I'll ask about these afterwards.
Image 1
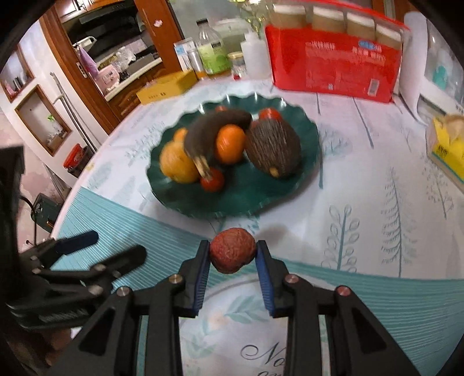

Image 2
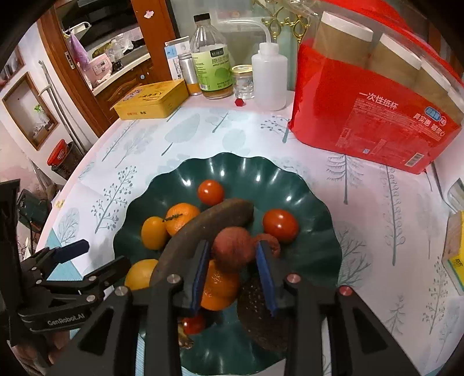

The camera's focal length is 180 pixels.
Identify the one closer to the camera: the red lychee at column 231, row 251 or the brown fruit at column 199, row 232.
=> The red lychee
